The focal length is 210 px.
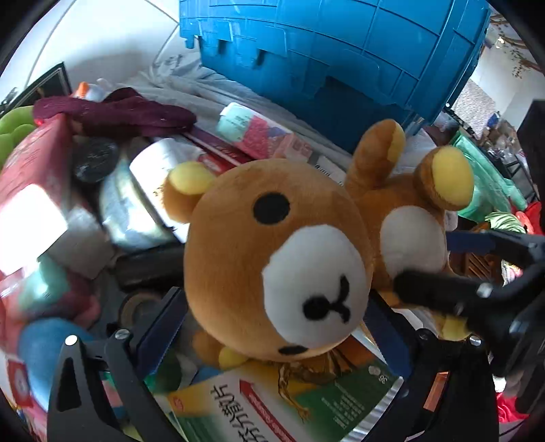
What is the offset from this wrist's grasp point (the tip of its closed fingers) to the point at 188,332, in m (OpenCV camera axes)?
(-0.067, 0.049, 0.014)

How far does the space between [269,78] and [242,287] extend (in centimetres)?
31.7

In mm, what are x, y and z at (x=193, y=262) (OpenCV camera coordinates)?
(-30, 13, 76)

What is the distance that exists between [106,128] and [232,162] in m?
0.123

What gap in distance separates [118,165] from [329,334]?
170 millimetres

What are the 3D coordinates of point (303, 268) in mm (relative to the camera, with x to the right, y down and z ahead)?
(10, 12, 63)

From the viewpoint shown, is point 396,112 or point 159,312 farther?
point 396,112

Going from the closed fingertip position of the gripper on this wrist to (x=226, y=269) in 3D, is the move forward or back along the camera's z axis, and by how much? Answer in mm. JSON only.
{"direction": "back", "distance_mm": 62}

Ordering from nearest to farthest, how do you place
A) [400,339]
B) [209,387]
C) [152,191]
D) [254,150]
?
1. [400,339]
2. [209,387]
3. [152,191]
4. [254,150]

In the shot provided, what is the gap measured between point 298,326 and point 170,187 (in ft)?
0.325

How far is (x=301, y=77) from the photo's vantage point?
21.0 cm

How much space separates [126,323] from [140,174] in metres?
0.119

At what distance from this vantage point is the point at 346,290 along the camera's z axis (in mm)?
65

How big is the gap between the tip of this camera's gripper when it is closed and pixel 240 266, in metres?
0.068

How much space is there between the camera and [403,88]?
0.127 meters

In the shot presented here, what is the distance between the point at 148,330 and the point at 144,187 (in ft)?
0.344

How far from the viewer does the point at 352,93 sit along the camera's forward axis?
6.92 inches

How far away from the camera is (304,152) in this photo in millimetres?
194

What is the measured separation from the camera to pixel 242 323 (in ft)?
0.216

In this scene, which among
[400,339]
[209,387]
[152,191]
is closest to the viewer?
[400,339]

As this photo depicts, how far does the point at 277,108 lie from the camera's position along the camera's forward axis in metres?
0.286

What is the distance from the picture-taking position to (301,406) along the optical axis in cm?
9.1

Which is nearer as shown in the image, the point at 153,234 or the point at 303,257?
the point at 303,257

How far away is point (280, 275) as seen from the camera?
63 mm

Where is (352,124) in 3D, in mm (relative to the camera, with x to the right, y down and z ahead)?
(98, -127, 217)

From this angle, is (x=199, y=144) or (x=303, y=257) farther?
(x=199, y=144)

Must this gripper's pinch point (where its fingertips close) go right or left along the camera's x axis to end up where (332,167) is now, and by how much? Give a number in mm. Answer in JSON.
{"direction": "right", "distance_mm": 72}
